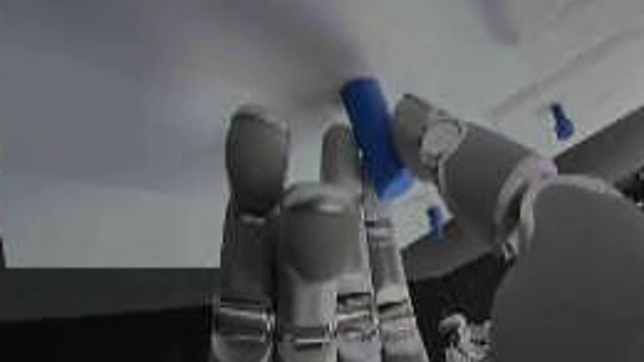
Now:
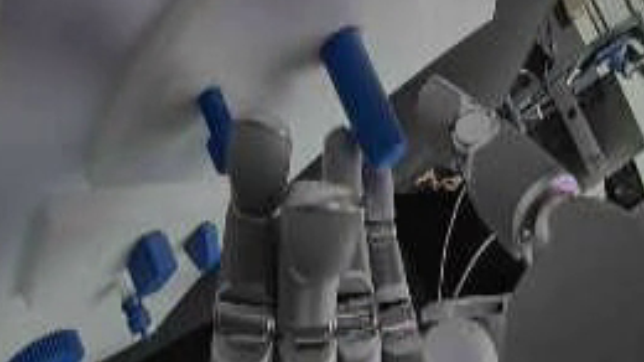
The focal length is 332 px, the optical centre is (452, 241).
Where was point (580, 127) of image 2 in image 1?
out of view
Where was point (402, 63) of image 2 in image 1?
[613, 112]
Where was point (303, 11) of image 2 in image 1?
[598, 77]
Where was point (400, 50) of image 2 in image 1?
[615, 105]
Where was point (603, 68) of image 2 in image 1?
out of view
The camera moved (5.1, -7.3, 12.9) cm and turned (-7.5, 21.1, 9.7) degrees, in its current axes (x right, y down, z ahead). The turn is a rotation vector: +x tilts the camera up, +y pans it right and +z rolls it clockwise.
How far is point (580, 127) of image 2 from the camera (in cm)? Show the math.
In image 1: out of view, so can't triangulate
Depth: about 113.5 cm
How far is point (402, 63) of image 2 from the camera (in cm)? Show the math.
In image 1: (613, 112)
Lens distortion: too large to triangulate
Depth: about 18.3 cm
